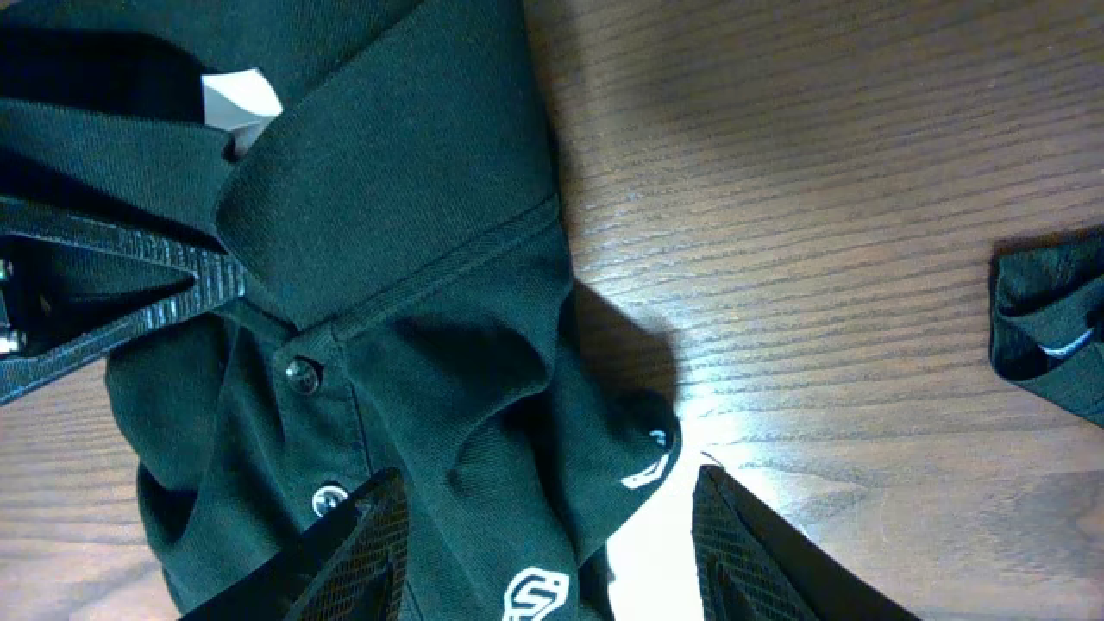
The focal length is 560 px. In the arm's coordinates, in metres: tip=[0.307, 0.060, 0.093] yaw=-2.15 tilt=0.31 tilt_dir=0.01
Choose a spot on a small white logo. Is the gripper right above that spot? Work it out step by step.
Small white logo: pixel (539, 587)
Where the gripper would land: (600, 355)
Error right in the image ≈ -0.014 m
Error up in the image ≈ -0.064 m
Image right, in the arm's axes = (cos(yaw), sin(yaw)) = (cos(-2.15), sin(-2.15)) = (-0.547, -0.837)
Image up, in the arm's axes = (-sin(yaw), cos(yaw)) = (0.837, -0.547)
Move = error right * image right + error up * image up = -0.014 * (-0.547, -0.837) + (-0.064) * (0.837, -0.547) = (-0.046, 0.047) m
Target = tip + move = (0.307, 0.060) + (-0.046, 0.047) = (0.261, 0.107) m
Distance to move = sqrt((-0.046)^2 + 0.047^2) = 0.066 m
Lined up (within 0.02 m)? 0.066 >= 0.02, so no
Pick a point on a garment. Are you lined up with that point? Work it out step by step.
Garment: pixel (1047, 278)
Where the gripper would land: (600, 355)
Error right in the image ≈ 0.131 m
Error up in the image ≈ 0.032 m
Image right, in the arm's axes = (cos(yaw), sin(yaw)) = (cos(-2.15), sin(-2.15)) = (-0.547, -0.837)
Image up, in the arm's axes = (-sin(yaw), cos(yaw)) = (0.837, -0.547)
Move = error right * image right + error up * image up = 0.131 * (-0.547, -0.837) + 0.032 * (0.837, -0.547) = (-0.045, -0.127) m
Target = tip + move = (0.307, 0.060) + (-0.045, -0.127) = (0.262, -0.067) m
Distance to move = sqrt((-0.045)^2 + (-0.127)^2) = 0.135 m
Lined up (within 0.02 m)? 0.135 >= 0.02, so no
